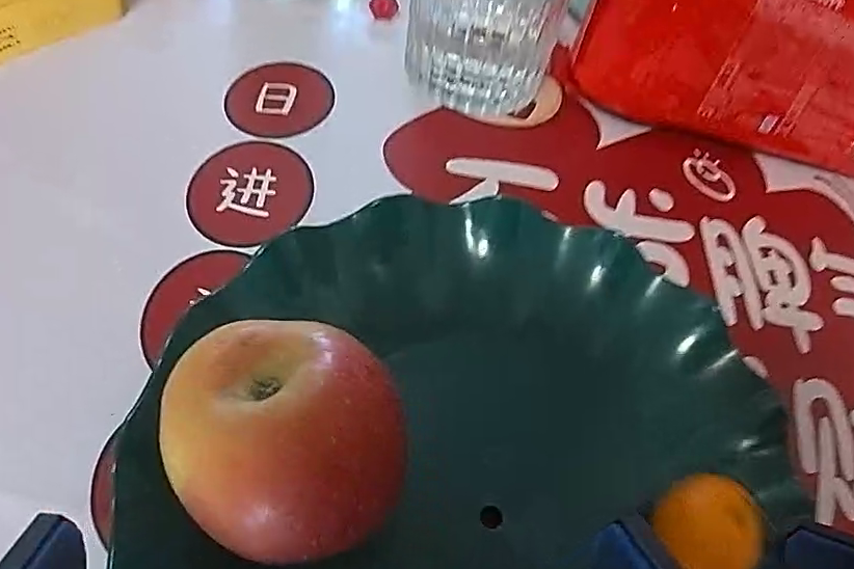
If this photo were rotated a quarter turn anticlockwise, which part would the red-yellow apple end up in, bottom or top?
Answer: bottom
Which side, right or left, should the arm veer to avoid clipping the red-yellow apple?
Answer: right
